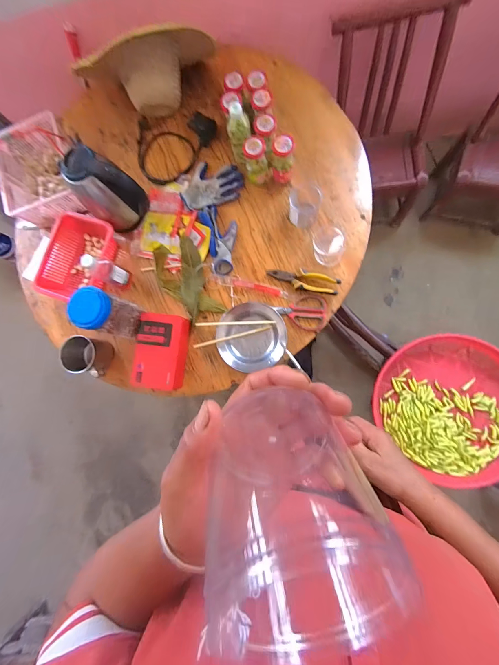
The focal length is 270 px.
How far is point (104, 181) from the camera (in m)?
0.693
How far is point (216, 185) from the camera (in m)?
0.823
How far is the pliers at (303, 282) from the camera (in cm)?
76.3
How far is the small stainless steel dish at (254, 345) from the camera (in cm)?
75.2
